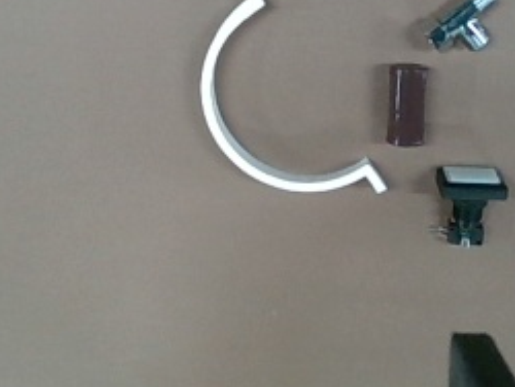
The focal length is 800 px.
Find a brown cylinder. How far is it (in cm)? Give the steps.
Position in the image: (406, 118)
Edge pixels: (404, 145), (409, 65)
Size in the image = √((409 - 404)² + (145 - 65)²) = 80 px
Physical size ≈ 6.2 cm
Depth = focal length · physical size / size in the image = 800 · 6.2 / 80 = 62.0 cm
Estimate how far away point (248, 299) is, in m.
0.670
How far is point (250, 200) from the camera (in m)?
0.654
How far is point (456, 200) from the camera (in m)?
0.618
